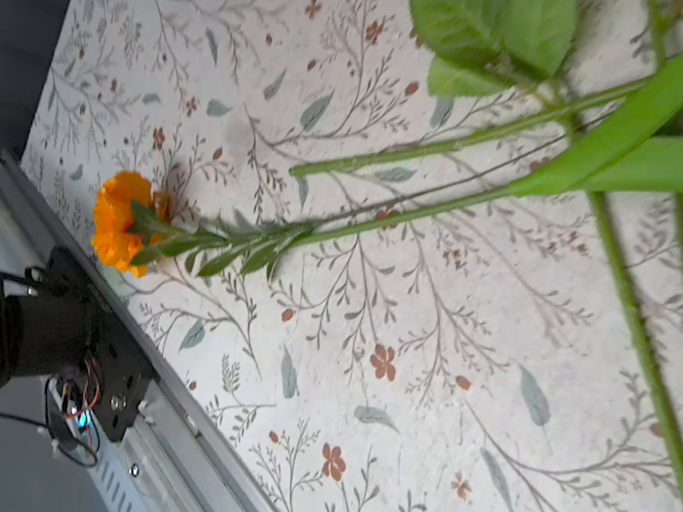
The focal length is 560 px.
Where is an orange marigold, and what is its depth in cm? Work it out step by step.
Pixel: (117, 242)
Edge pixels: (109, 265), (144, 178)
Apparent size = √((144 - 109)² + (265 - 178)²) = 94 px
Physical size ≈ 6.4 cm
Distance = focal length · physical size / apparent size = 560 · 6.4 / 94 = 38.1 cm
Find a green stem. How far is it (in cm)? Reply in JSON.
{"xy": [681, 207], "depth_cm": 21.1}
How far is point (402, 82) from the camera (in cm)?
31.2
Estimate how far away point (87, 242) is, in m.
0.52
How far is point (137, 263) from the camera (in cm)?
39.6
